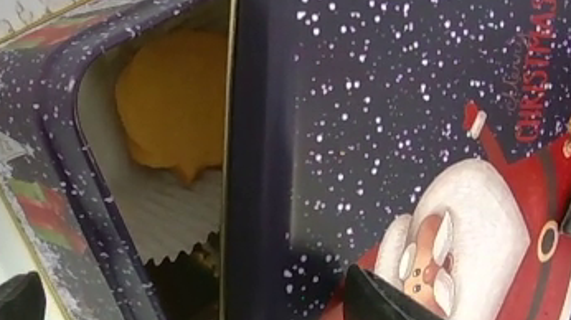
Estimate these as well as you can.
Is the gripper to the left of the lid in the image? Yes or no?
=> Yes.
What's the remaining forward stroke to the lid? No need to be exact. Spell it out.
=> Two inches.
Does the direction the gripper faces take it within 1 inch of the orange cookie? Yes or no?
=> Yes.
